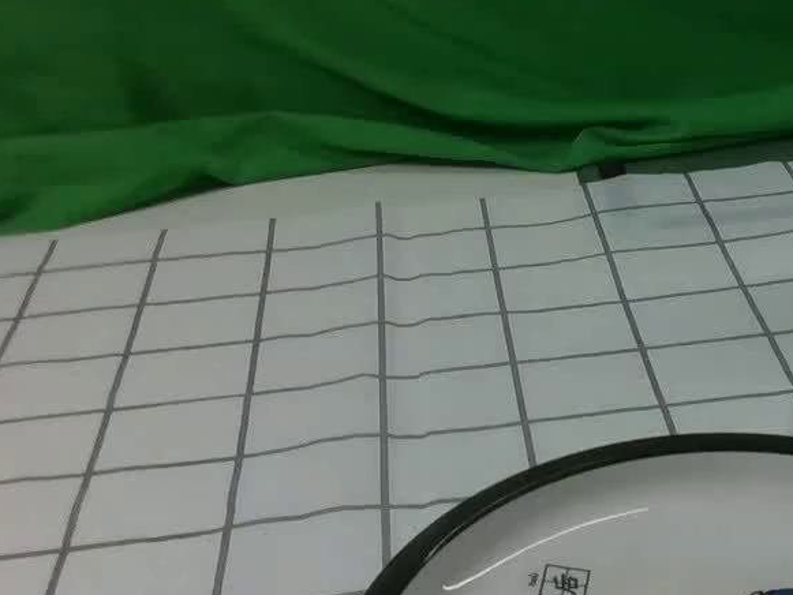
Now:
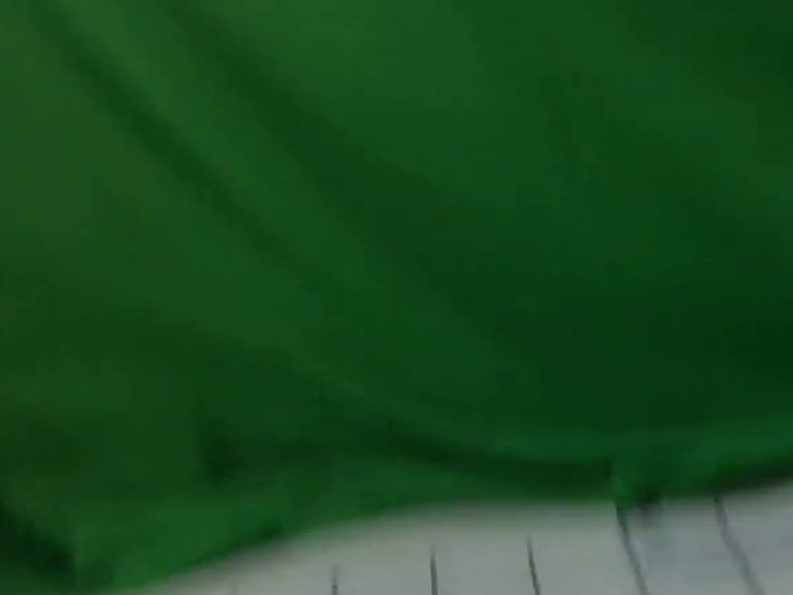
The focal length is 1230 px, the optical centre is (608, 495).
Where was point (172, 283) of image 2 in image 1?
out of view
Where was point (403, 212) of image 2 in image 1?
out of view
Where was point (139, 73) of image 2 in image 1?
out of view
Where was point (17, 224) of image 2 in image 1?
out of view
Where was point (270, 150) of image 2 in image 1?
out of view
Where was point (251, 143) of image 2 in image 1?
out of view
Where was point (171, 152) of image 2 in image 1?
out of view
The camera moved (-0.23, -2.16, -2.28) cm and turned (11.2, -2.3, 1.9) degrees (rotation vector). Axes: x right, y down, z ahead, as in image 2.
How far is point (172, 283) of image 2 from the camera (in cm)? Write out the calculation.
In image 1: out of view, so can't triangulate
Depth ≈ 61.6 cm
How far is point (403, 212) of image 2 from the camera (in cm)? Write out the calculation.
In image 1: out of view, so can't triangulate
Depth ≈ 61.1 cm
